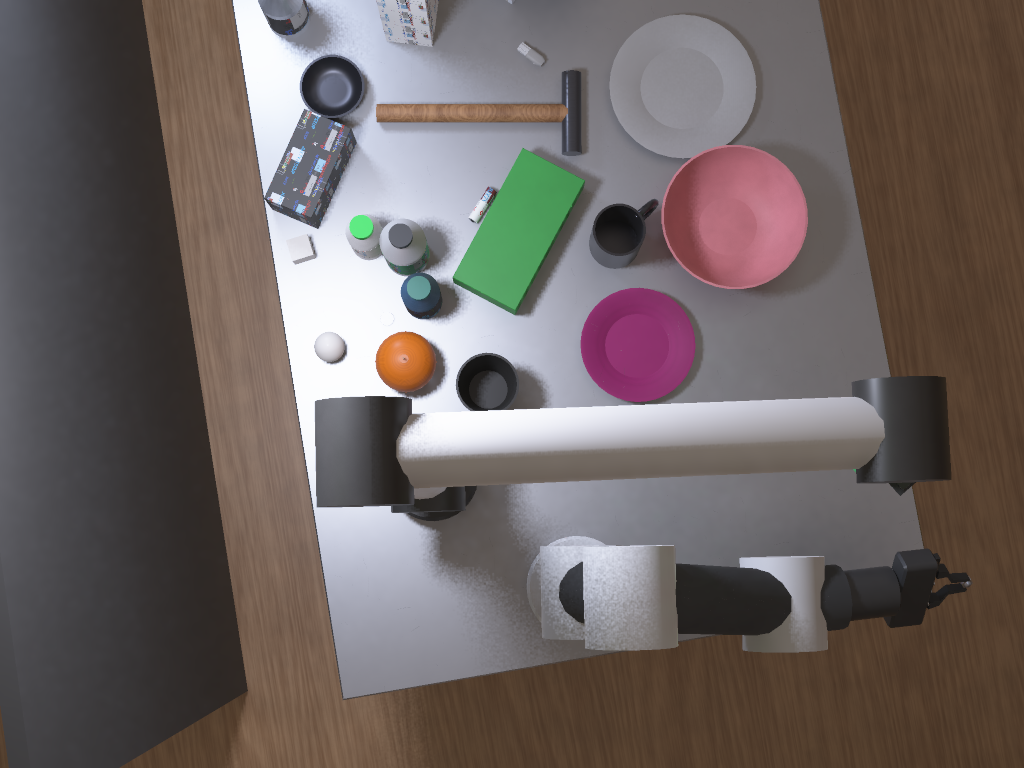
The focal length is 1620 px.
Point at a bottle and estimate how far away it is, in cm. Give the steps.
Location: (404, 247)
Edges: (383, 254), (425, 240)
Span in the image = sqrt((425 - 383)**2 + (254 - 240)**2) = 44 px
Actual span ~ 5.6 cm
Depth = focal length * actual span / span in the image = 1620 * 5.6 / 44 = 206.2 cm
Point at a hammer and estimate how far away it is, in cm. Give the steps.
Location: (504, 113)
Edges: (376, 113), (581, 113)
Span in the image = 581 - 376 = 205 px
Actual span ~ 27.2 cm
Depth = focal length * actual span / span in the image = 1620 * 27.2 / 205 = 214.9 cm
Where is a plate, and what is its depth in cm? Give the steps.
Location: (637, 344)
Edges: (581, 345), (694, 345)
Span in the image = 694 - 581 = 113 px
Actual span ~ 14.9 cm
Depth = focal length * actual span / span in the image = 1620 * 14.9 / 113 = 213.6 cm
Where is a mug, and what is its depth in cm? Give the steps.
Location: (619, 233)
Edges: (604, 266), (628, 206)
Span in the image = sqrt((628 - 604)**2 + (266 - 206)**2) = 65 px
Actual span ~ 8.4 cm
Depth = focal length * actual span / span in the image = 1620 * 8.4 / 65 = 209.4 cm
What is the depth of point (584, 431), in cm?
150.3
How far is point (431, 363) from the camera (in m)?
2.10
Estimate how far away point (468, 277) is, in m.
2.11
